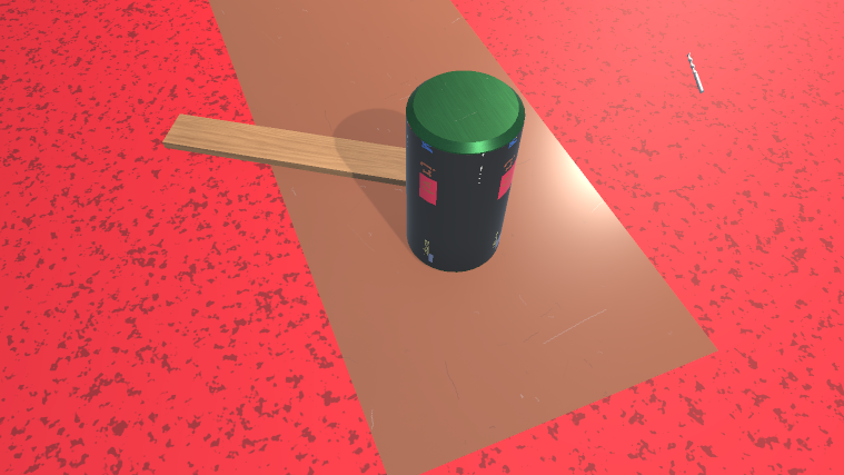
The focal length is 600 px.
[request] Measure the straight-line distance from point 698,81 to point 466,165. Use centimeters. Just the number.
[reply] 31.1
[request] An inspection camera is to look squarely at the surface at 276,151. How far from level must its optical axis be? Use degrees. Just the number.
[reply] 90
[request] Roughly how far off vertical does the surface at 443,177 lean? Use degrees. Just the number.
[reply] 0
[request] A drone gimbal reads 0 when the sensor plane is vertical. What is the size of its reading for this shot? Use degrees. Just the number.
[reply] 54
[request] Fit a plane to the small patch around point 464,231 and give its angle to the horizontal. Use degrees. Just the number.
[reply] 90
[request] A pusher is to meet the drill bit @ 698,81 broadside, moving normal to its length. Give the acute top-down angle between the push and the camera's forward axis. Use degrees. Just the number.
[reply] 89
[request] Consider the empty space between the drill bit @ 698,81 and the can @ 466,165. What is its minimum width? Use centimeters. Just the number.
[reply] 23.1
